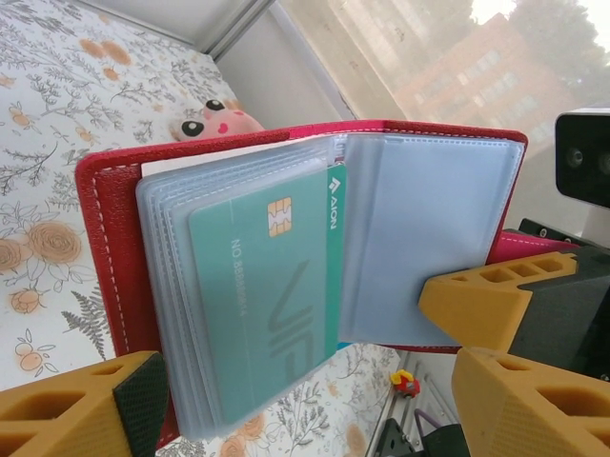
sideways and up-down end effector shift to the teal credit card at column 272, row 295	left 0.5 in, up 0.0 in
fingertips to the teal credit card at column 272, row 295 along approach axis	1.2 in
